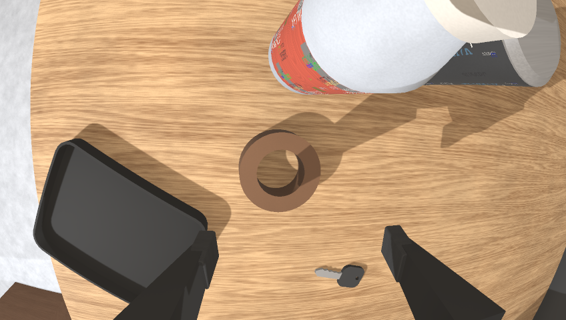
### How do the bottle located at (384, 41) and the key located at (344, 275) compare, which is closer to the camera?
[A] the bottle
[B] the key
[A]

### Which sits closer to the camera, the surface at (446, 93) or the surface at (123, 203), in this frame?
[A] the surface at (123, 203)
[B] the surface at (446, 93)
[A]

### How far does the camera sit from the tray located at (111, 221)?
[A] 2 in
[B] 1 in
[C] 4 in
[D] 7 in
[D]

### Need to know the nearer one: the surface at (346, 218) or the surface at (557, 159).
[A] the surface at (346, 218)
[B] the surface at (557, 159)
[A]

